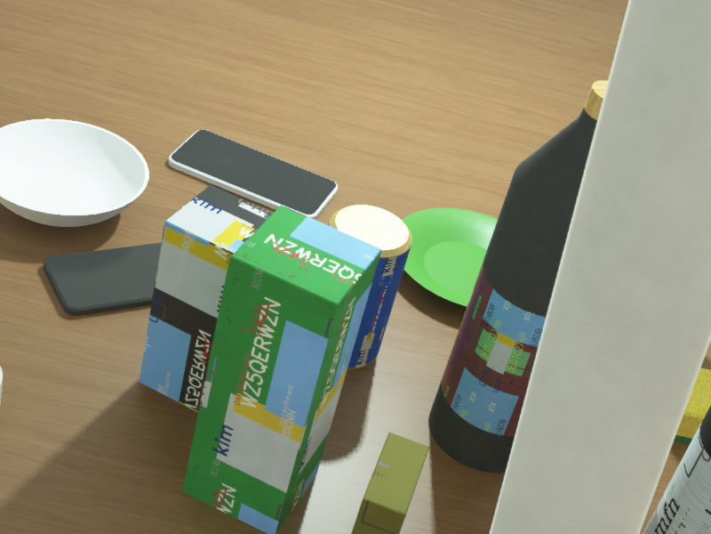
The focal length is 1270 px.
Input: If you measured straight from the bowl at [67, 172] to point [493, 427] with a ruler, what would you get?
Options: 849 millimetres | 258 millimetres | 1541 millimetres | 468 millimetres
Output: 468 millimetres
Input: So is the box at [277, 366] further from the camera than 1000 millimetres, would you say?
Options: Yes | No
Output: No
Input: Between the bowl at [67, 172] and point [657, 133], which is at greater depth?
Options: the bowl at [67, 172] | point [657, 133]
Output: the bowl at [67, 172]
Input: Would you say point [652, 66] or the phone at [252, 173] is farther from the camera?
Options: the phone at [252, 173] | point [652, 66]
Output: the phone at [252, 173]
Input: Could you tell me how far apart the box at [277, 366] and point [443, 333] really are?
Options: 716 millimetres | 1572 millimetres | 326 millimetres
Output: 326 millimetres
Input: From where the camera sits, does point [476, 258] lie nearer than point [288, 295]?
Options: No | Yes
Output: No
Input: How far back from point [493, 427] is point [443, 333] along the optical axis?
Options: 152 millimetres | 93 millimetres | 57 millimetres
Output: 152 millimetres
